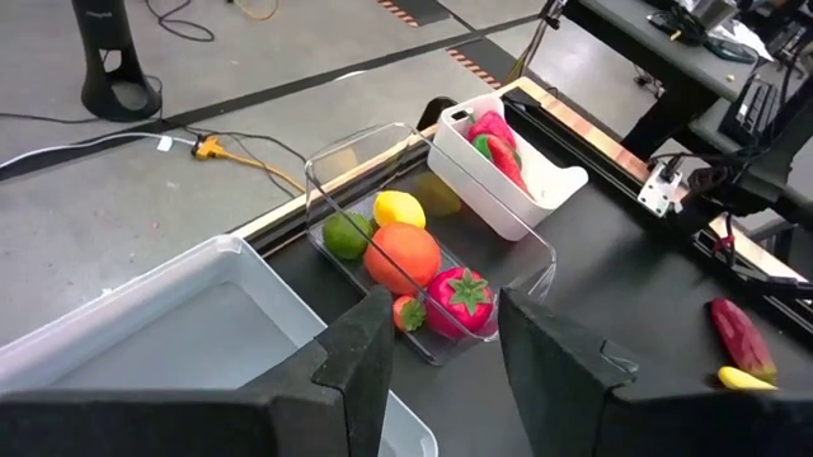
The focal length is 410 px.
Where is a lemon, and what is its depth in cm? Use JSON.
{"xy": [396, 207], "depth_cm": 46.4}
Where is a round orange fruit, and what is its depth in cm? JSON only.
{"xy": [408, 243], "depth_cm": 40.6}
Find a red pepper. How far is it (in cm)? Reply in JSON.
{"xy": [489, 126], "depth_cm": 58.8}
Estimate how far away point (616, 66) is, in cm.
349.2
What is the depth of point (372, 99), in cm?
215.9
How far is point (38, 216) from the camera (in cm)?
123.2
